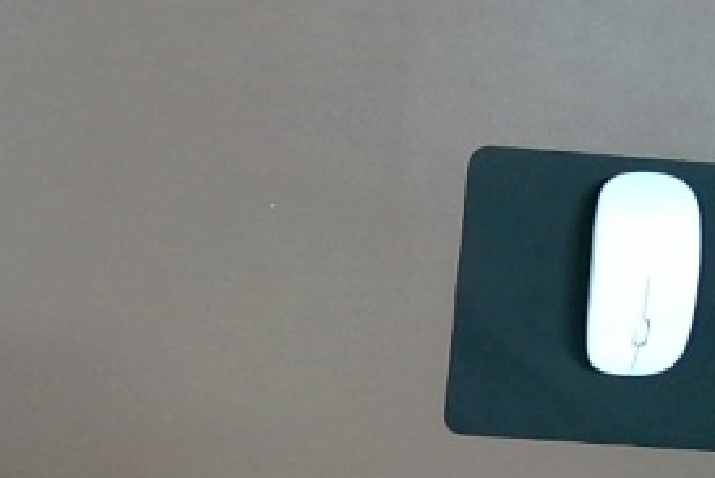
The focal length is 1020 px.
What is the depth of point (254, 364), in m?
0.571
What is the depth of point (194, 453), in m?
0.579
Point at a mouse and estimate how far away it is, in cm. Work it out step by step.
Location: (645, 272)
Edge pixels: (637, 374), (651, 173)
Size in the image = √((651 − 637)² + (374 − 173)²) = 201 px
Physical size ≈ 11.0 cm
Depth = focal length × physical size / size in the image = 1020 × 11.0 / 201 = 55.8 cm
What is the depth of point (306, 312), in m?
0.567
